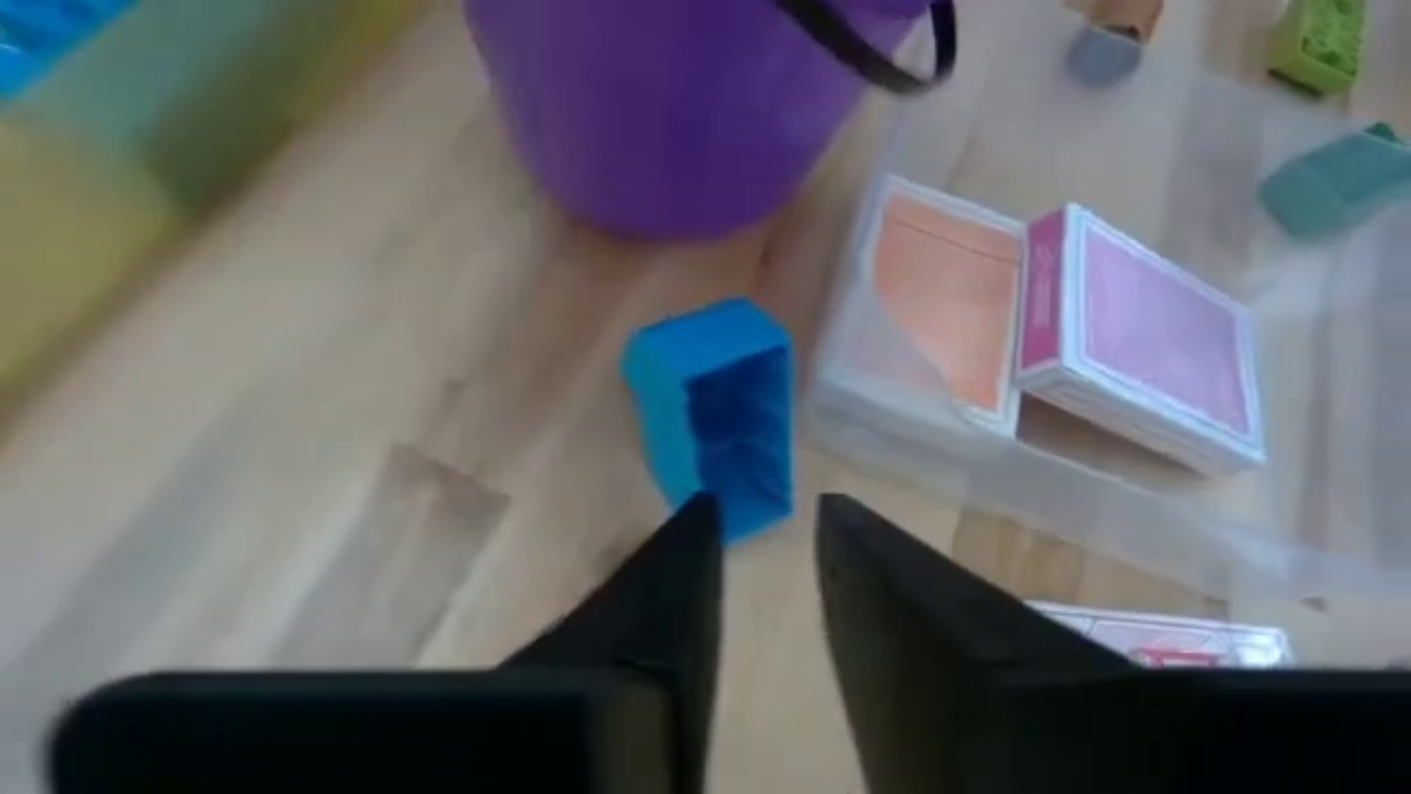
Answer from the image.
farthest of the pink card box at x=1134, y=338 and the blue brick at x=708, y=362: pink card box
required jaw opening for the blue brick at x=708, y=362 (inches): 1.7
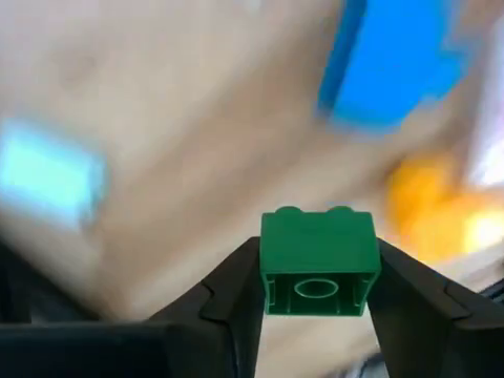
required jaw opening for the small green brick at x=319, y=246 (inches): 1.2
